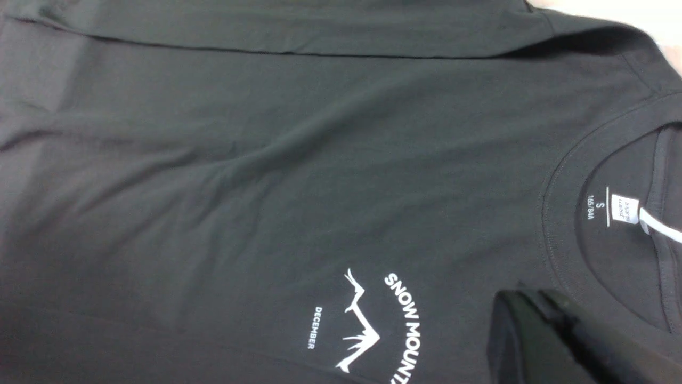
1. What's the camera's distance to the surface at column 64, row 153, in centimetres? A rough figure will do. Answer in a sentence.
From the viewpoint of this photo, the surface at column 64, row 153 is 43 centimetres away.
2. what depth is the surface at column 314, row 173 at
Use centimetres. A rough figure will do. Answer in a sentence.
The camera sees the surface at column 314, row 173 at a depth of 39 centimetres.
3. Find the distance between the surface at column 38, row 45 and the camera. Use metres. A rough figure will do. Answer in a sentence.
The surface at column 38, row 45 has a depth from the camera of 0.50 metres.
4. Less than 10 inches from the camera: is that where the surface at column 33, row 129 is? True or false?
False.
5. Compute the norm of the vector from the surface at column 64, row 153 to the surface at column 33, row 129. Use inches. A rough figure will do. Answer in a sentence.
The distance from the surface at column 64, row 153 to the surface at column 33, row 129 is 2 inches.
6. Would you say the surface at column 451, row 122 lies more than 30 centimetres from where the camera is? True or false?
True.
